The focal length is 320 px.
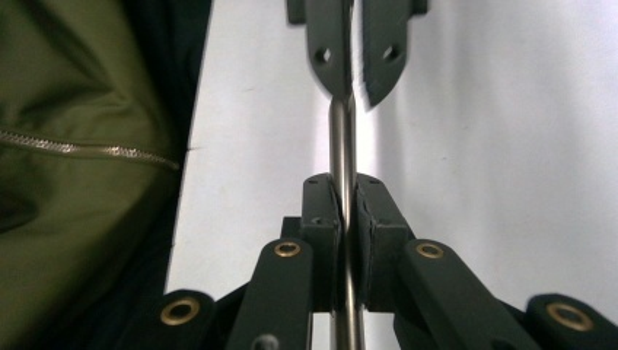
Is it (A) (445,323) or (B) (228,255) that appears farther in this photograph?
(B) (228,255)

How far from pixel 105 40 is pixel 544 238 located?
0.276 metres

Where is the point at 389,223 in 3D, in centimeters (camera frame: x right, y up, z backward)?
(1.9, -1.1, -7.5)

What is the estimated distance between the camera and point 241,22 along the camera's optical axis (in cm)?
18.7

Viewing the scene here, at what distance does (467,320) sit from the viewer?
0.050 m

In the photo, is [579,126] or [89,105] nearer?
[579,126]

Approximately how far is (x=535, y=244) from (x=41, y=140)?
26.8 centimetres

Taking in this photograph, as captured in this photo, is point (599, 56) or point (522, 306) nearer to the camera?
point (522, 306)

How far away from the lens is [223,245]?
154mm

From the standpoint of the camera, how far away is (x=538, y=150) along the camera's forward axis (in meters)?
0.141

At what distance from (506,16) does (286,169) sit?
0.137 m

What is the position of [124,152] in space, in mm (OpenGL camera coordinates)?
(-116, 15, -199)

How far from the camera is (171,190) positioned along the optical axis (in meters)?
0.223

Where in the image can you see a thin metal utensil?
(343, 139)

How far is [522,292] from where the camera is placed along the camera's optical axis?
0.128 metres

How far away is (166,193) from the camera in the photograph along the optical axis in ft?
0.724

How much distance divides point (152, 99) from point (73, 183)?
0.236ft

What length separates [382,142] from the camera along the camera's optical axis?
0.154 meters
